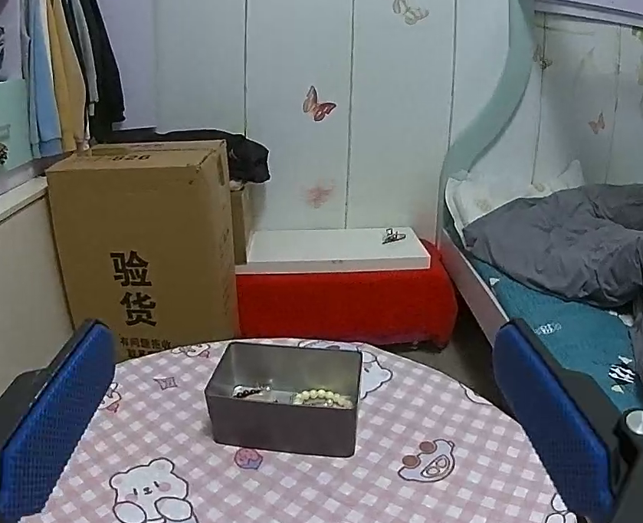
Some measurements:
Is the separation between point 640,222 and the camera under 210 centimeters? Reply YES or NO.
YES.
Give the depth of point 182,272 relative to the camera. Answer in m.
1.163 meters.
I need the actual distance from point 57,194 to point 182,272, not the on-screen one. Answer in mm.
380 millimeters.
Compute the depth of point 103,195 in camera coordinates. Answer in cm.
105.8 centimeters.
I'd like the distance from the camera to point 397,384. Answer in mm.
532 millimeters.
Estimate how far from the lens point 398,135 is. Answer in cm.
173.6 centimeters.
